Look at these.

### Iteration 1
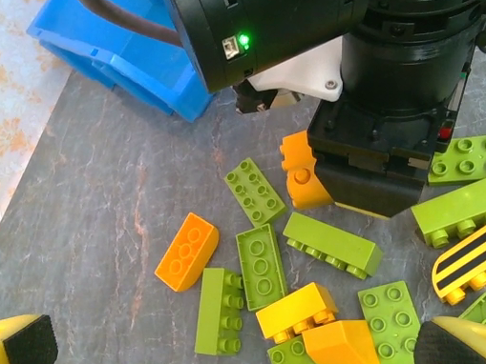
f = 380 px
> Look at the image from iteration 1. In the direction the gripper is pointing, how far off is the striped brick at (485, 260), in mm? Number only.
104

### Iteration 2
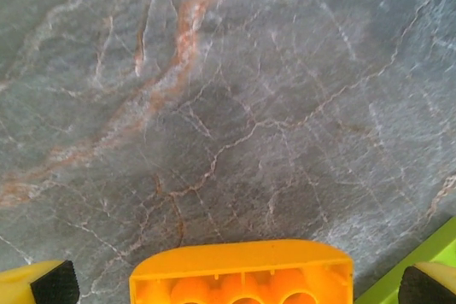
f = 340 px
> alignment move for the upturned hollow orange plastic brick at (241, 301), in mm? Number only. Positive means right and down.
(+1, +11)

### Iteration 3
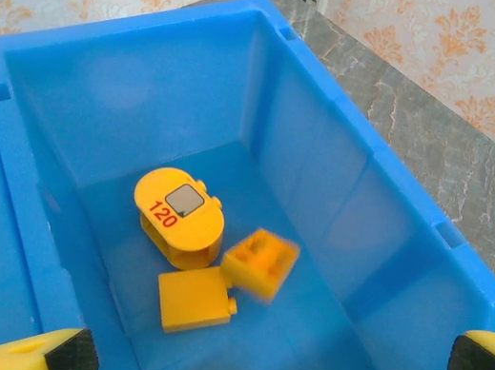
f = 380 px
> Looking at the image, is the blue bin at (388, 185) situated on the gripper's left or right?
right

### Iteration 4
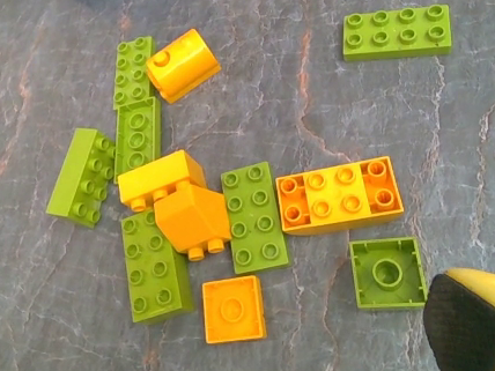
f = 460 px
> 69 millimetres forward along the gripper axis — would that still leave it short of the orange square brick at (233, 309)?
yes
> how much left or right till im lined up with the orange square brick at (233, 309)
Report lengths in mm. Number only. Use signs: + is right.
+14

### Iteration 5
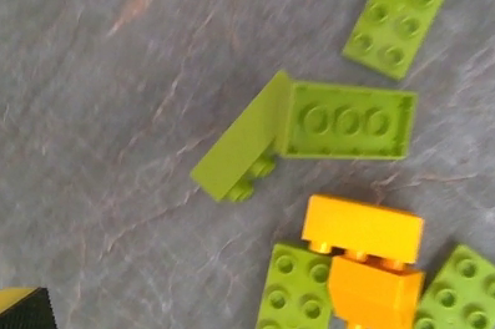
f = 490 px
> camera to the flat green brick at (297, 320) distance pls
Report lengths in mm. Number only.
220
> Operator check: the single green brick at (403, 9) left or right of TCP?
right
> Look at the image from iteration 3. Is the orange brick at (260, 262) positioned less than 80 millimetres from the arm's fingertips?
no
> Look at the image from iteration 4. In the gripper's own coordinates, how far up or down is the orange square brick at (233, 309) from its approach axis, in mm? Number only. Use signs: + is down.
+129
